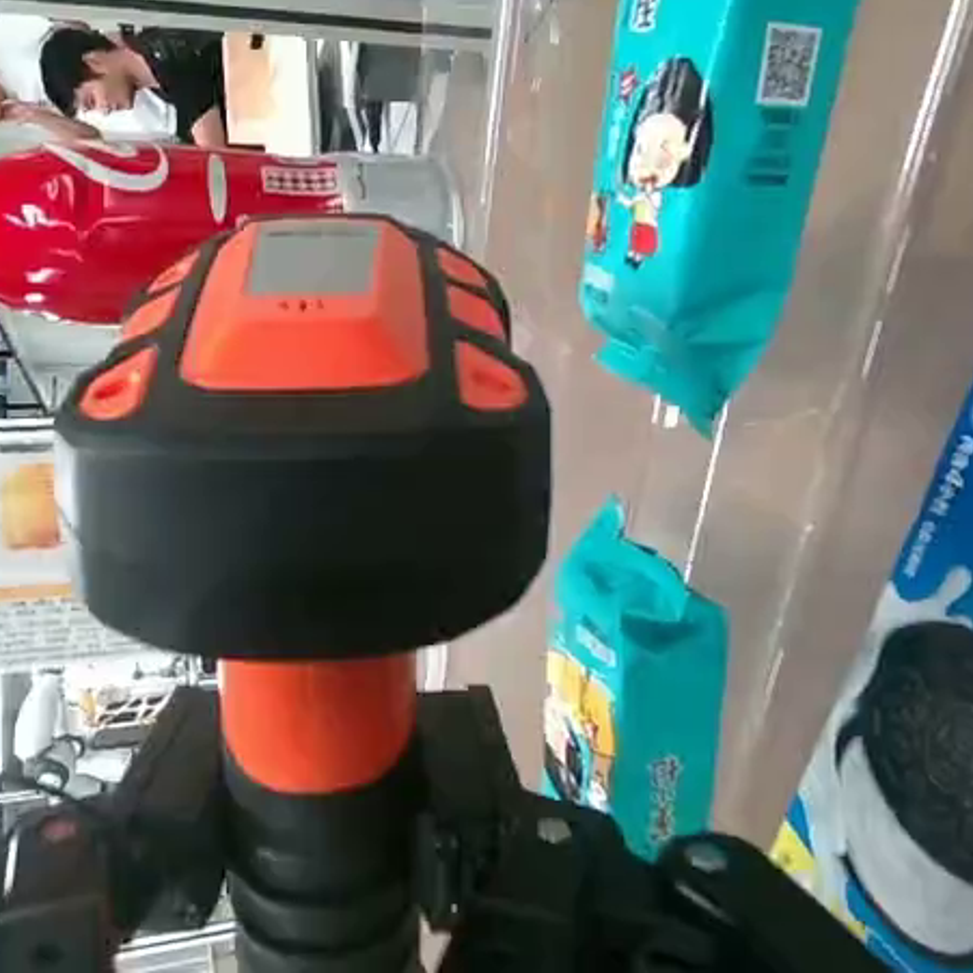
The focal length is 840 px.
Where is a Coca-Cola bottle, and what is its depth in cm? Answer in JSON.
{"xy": [63, 229], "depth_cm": 22.2}
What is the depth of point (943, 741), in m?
0.169
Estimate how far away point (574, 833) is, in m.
0.104
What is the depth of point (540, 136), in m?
0.524
